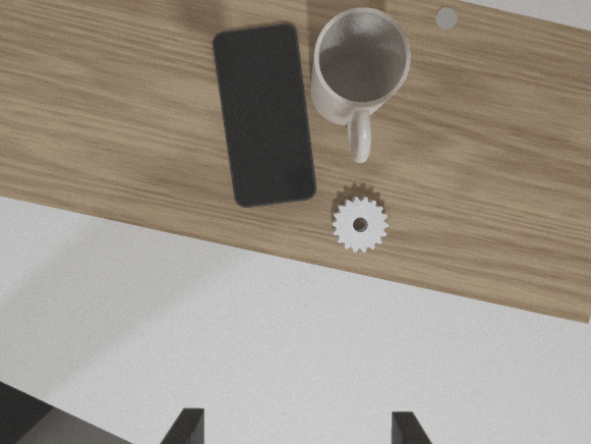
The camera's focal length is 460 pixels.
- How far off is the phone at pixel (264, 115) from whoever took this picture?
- 41.7 centimeters
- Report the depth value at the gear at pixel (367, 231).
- 41.5 centimeters
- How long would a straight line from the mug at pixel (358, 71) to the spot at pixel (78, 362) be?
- 38.0 centimeters
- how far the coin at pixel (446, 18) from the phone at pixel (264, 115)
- 18.4 centimeters
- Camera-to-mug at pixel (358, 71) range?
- 41.7 centimeters
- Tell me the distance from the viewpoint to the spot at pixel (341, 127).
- 42.6 centimeters
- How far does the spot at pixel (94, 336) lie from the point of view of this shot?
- 44.8 centimeters
